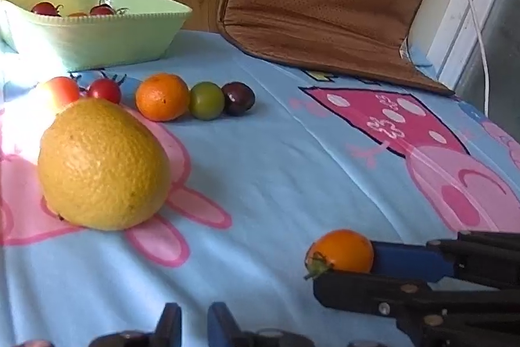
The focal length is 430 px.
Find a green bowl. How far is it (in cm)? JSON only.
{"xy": [86, 43], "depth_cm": 33.1}
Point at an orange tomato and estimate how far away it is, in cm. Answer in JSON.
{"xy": [342, 253], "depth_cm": 20.3}
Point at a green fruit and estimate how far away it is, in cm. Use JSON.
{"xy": [207, 100], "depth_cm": 31.4}
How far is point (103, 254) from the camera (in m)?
0.20
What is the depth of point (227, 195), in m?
0.26
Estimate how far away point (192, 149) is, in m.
0.29
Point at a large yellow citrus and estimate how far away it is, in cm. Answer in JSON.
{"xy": [104, 165], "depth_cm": 17.9}
